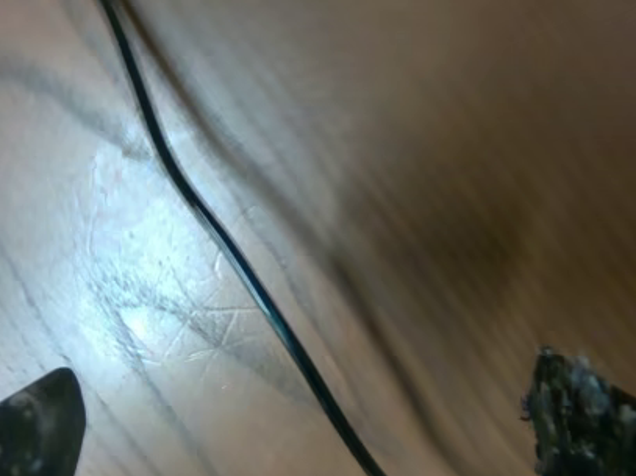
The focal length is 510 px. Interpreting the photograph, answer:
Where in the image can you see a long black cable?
(207, 213)

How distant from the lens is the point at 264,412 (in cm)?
16.9

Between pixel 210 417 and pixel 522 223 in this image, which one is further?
pixel 210 417

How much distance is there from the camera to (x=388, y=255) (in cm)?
15.2

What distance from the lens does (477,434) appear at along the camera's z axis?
0.161 meters

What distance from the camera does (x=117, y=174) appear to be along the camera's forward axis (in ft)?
0.519

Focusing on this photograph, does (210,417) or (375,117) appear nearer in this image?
(375,117)

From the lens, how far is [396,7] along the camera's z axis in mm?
137

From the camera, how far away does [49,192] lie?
163 mm

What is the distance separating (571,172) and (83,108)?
0.475 feet

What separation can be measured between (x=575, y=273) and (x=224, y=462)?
0.424ft

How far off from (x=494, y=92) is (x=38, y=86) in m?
0.138

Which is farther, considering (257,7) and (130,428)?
(130,428)

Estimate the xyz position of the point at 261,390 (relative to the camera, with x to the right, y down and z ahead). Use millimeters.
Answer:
(-19, 51, 168)

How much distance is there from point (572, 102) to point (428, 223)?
1.93 inches

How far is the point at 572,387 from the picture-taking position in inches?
3.32

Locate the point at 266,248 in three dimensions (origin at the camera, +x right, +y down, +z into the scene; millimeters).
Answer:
(-16, 3, 157)

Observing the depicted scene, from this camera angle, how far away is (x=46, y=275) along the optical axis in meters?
0.170
